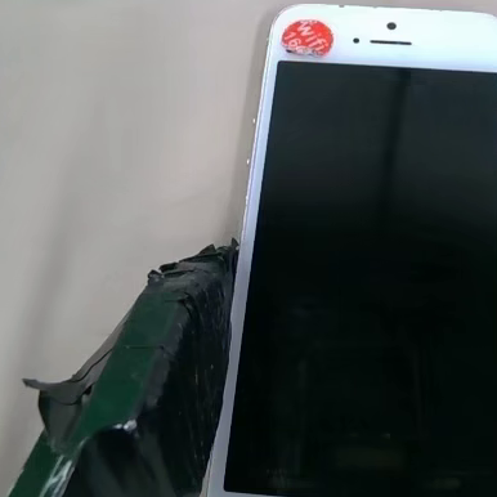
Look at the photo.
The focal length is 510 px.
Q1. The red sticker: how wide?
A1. 1.2 cm.

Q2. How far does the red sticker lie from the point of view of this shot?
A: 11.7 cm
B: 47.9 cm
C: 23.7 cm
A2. A: 11.7 cm

